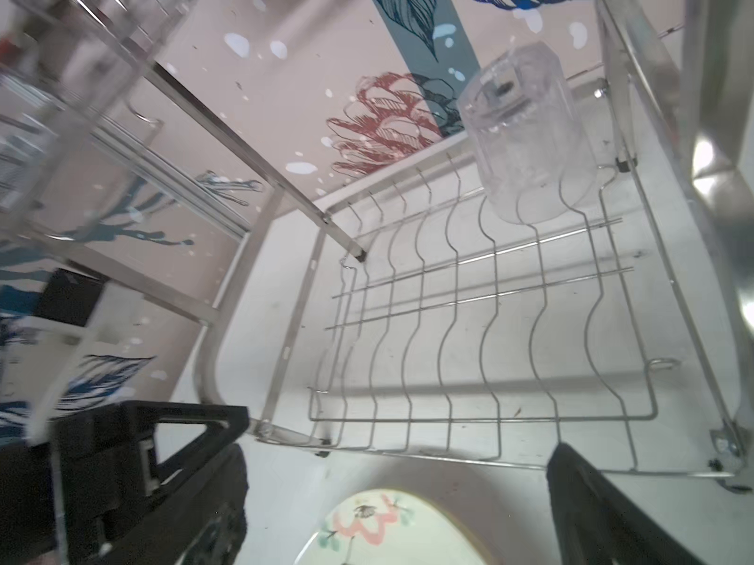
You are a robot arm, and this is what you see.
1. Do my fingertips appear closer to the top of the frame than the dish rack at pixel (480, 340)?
no
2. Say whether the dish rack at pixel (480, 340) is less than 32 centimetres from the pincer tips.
yes
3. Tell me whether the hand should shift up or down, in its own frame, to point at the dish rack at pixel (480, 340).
down
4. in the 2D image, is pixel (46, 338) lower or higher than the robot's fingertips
higher
